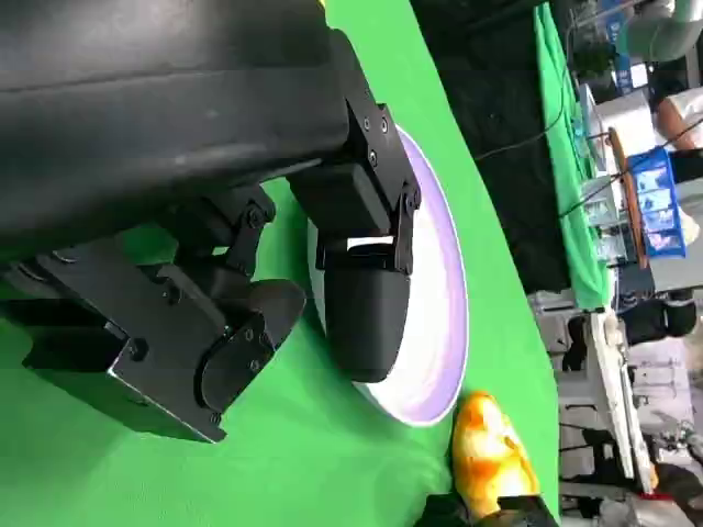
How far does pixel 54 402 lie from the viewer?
121 millimetres

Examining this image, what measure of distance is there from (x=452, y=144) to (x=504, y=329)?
23.1 centimetres

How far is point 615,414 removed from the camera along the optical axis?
3.773 ft

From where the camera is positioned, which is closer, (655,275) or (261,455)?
(261,455)

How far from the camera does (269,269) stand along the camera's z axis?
20.3 cm

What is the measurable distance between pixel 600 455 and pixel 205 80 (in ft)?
12.834

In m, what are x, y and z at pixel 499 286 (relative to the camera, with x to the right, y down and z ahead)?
(0.177, 0.026, 0.539)

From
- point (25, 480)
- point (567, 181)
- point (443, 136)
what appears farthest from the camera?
point (567, 181)

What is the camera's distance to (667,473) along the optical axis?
2645mm

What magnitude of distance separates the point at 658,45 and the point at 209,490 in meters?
1.621

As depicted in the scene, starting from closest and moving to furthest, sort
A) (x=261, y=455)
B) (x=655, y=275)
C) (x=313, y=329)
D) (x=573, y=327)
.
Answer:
(x=261, y=455)
(x=313, y=329)
(x=655, y=275)
(x=573, y=327)

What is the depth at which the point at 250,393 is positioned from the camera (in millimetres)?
180

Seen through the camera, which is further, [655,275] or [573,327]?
[573,327]

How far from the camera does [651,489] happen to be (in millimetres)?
2422

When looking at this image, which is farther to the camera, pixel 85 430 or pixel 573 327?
pixel 573 327

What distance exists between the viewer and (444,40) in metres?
0.778

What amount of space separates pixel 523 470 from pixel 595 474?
3.369 meters

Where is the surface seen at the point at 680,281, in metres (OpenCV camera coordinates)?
(0.899, 0.046, 1.190)

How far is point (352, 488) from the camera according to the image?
22.4 cm

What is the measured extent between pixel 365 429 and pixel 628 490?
2.926 m

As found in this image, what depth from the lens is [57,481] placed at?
0.387 feet

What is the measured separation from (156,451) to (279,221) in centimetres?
11.5

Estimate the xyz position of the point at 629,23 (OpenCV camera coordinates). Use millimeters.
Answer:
(864, -770, 1355)
